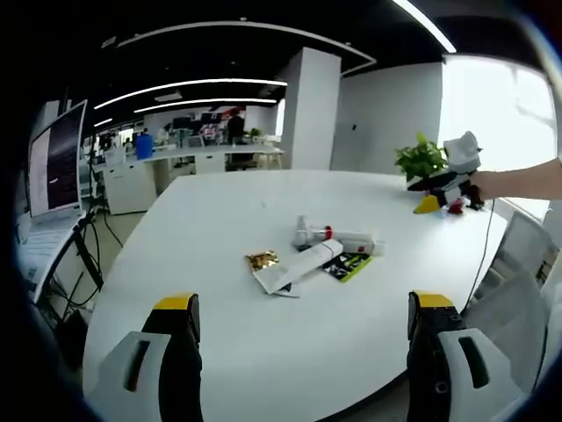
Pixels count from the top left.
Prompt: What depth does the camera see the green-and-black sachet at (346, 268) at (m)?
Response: 0.363

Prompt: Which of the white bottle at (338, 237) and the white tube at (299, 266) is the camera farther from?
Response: white bottle

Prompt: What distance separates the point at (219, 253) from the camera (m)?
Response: 0.371

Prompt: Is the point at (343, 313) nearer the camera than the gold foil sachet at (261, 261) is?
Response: yes

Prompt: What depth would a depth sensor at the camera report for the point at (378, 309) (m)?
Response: 0.269

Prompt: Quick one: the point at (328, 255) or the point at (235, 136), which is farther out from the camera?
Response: point at (235, 136)

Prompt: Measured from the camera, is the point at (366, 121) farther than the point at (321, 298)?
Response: yes

